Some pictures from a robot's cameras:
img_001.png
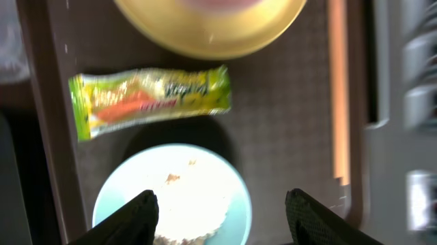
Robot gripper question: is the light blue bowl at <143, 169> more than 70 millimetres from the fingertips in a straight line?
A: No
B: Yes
B
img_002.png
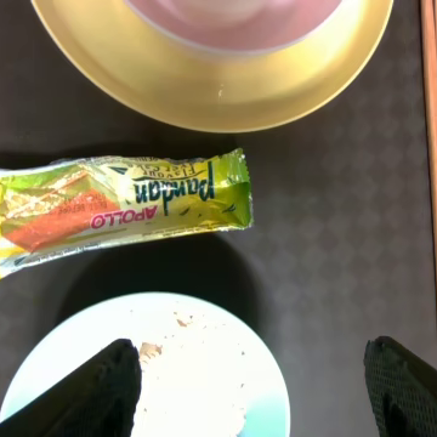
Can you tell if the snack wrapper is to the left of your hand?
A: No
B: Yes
B
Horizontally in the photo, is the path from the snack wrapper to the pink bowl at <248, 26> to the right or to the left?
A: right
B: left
A
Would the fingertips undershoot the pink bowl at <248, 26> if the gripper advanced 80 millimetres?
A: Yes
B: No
A
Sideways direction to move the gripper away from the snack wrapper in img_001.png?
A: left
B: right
B
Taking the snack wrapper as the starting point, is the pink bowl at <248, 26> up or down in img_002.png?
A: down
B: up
B
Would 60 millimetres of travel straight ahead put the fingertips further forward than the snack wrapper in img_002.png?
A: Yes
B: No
B
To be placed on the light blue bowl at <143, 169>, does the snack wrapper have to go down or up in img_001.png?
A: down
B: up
A
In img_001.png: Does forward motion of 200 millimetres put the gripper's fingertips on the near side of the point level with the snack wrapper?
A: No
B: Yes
A
